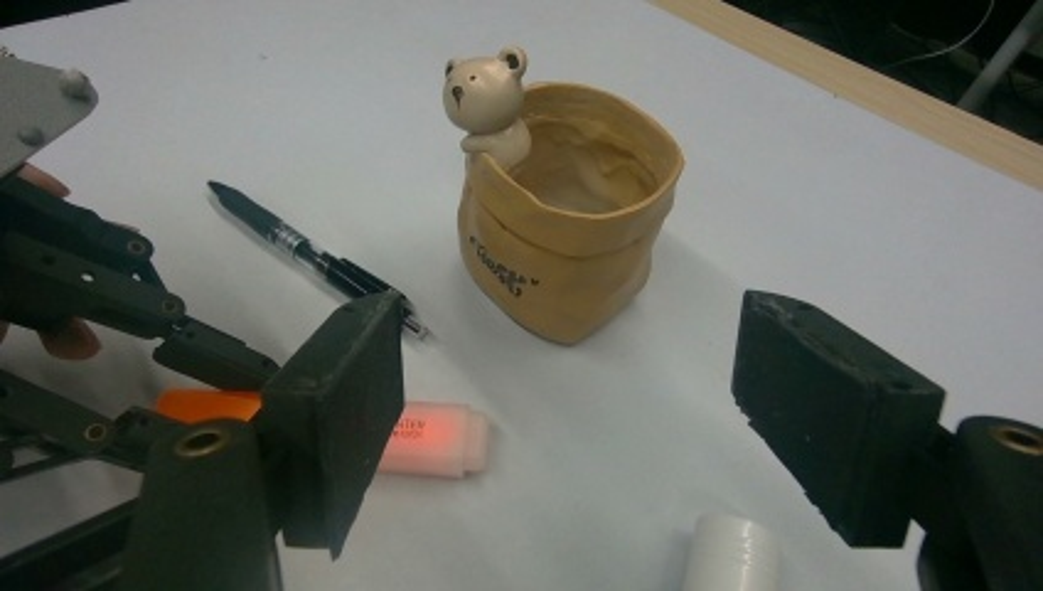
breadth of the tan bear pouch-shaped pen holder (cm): 7
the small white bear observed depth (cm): 17
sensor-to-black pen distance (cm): 23
